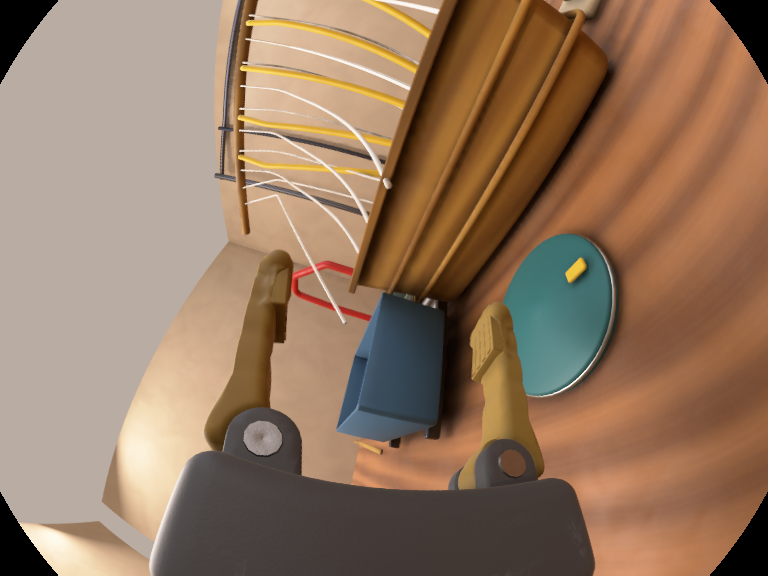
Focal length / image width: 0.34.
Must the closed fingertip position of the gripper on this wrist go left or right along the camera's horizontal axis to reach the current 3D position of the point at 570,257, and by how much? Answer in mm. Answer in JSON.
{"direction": "right", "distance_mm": 131}

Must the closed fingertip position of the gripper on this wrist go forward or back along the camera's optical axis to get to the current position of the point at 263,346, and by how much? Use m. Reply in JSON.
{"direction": "back", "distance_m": 0.061}

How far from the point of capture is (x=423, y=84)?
6.16 inches

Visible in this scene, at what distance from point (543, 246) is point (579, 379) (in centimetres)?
11.6

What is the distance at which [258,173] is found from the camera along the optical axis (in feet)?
6.817

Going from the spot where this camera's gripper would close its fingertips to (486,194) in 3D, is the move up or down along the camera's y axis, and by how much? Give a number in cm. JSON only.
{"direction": "up", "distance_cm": 9.6}

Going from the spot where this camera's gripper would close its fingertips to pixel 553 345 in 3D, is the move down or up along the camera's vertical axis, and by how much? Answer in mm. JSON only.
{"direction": "down", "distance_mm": 33}

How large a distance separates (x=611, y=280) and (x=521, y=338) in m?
0.086

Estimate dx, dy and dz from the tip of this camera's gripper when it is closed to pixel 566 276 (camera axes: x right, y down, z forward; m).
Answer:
(0.122, -0.014, 0.013)

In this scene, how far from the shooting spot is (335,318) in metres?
2.626

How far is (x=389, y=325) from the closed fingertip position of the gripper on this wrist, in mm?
182

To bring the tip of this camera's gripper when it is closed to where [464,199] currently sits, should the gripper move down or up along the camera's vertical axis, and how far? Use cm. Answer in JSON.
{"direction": "up", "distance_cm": 9.5}

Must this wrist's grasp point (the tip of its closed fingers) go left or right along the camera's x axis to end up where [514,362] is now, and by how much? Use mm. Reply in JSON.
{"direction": "right", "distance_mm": 52}

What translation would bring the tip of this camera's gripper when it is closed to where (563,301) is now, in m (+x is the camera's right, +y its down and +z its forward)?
(0.119, 0.003, 0.014)

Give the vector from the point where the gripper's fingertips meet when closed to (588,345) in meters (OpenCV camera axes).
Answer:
(0.119, 0.029, -0.015)

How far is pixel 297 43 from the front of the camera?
3.904 feet

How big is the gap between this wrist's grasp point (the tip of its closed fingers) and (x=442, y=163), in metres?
0.154

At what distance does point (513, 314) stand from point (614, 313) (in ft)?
0.325

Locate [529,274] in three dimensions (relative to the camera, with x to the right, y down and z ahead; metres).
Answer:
(0.125, -0.012, 0.201)

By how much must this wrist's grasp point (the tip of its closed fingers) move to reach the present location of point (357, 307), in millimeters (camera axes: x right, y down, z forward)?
(-286, 202, 2646)
